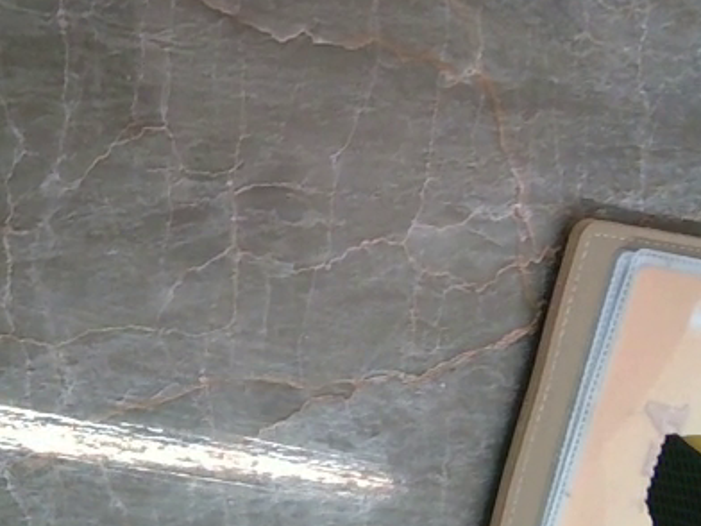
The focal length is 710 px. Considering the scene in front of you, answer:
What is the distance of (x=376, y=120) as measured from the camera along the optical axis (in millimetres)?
156

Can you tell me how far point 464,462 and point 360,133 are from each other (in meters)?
0.093

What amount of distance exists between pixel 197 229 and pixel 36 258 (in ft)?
0.107

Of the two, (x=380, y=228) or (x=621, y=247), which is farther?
(x=621, y=247)

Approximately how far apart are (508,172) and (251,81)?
6.8cm

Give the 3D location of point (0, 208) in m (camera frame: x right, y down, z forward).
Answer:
(-0.068, -0.010, 0.131)

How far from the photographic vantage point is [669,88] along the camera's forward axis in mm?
184

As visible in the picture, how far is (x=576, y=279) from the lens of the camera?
181mm

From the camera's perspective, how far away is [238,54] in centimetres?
14.0

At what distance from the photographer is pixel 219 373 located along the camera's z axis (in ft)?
0.520

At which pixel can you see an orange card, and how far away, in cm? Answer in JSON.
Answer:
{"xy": [675, 376], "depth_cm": 19.7}

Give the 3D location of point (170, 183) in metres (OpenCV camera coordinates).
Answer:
(-0.037, -0.016, 0.142)

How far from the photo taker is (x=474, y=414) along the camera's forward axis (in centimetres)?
18.9

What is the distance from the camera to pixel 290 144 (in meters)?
0.150

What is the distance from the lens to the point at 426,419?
0.184 meters

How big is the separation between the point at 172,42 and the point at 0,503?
10.3 cm

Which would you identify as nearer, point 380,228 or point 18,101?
point 18,101

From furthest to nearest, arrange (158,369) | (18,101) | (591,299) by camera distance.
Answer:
(591,299) > (158,369) > (18,101)
